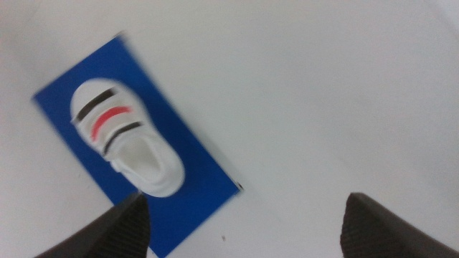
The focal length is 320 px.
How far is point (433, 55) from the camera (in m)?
0.345
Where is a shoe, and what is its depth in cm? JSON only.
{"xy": [110, 117], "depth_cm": 27.3}
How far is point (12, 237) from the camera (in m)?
0.290
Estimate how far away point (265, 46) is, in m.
0.332
